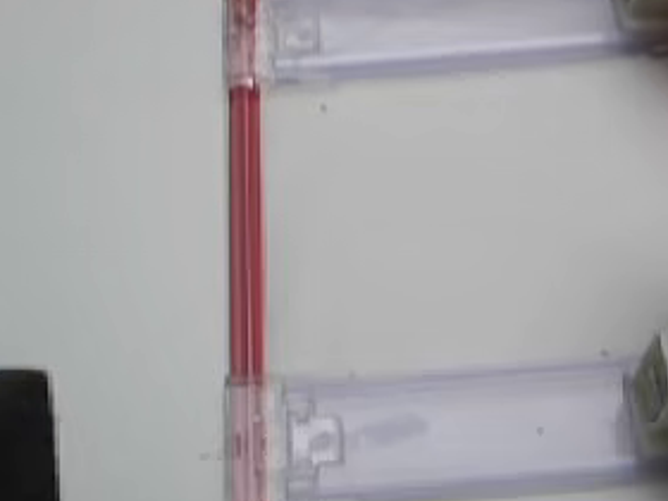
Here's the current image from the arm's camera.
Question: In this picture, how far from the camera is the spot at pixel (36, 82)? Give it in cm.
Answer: Approx. 39.3 cm.

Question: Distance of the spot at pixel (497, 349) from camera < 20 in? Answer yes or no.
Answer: Yes.

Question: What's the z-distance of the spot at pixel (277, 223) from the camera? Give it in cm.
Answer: Approx. 36.3 cm.

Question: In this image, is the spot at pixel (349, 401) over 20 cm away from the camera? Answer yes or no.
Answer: Yes.

